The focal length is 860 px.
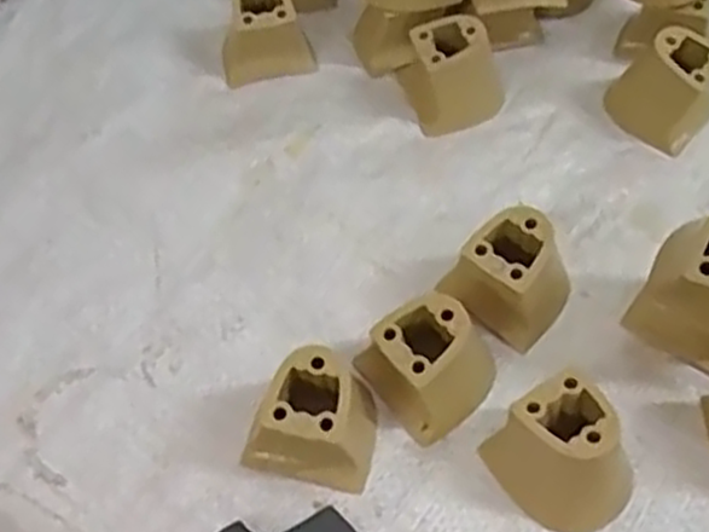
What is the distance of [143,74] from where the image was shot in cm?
41.9

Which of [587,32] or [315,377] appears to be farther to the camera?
[587,32]

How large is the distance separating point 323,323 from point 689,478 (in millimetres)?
143

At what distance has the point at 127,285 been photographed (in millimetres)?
350

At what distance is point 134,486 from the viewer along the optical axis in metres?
0.30

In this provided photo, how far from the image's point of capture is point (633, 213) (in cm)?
36.9

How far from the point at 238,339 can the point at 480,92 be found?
0.16 metres

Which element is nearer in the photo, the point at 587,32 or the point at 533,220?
the point at 533,220

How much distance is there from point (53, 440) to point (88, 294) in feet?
0.20

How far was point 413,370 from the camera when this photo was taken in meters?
0.29

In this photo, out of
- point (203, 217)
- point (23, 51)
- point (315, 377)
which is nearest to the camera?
point (315, 377)

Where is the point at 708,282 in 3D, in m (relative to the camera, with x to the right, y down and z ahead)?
(0.113, 0.005, 0.277)

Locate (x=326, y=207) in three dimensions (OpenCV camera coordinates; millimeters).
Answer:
(-12, -25, 370)

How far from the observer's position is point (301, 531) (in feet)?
0.96

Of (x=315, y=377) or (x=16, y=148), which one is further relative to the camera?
(x=16, y=148)

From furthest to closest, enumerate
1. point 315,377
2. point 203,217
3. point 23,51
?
1. point 23,51
2. point 203,217
3. point 315,377

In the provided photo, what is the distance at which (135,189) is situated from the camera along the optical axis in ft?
1.25

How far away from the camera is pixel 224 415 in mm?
318

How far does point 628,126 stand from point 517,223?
0.10m

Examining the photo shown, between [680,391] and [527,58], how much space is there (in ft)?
0.60

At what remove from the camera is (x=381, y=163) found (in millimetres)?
381

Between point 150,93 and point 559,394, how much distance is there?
0.798ft

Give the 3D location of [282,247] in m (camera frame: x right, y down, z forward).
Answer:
(-0.030, -0.008, 0.359)
